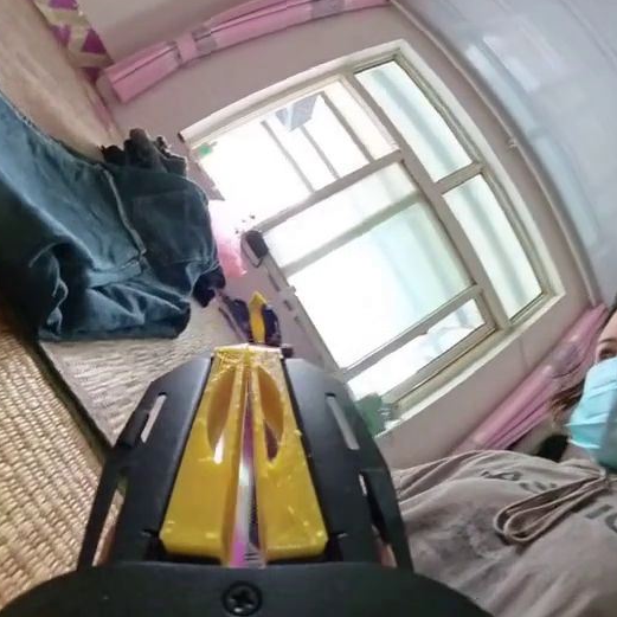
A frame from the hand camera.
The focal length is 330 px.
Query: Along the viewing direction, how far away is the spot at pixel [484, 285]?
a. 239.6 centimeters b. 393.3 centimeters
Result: a
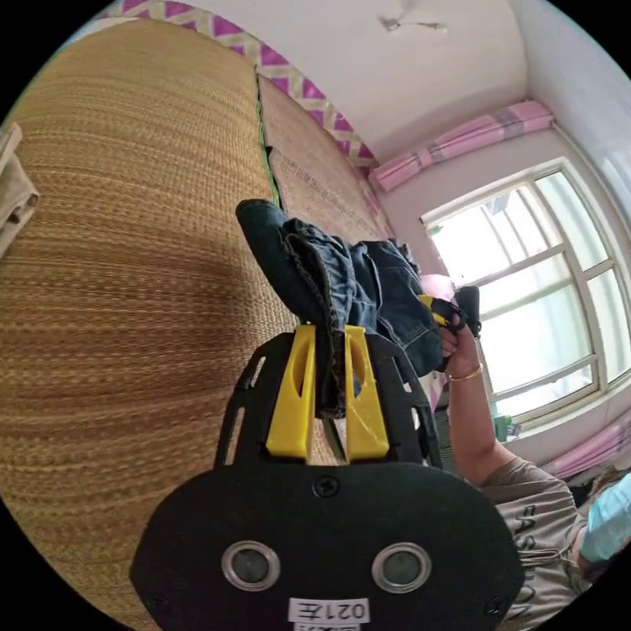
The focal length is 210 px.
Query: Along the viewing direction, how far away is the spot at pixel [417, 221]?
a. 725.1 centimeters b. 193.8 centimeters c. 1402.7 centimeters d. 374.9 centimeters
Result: b
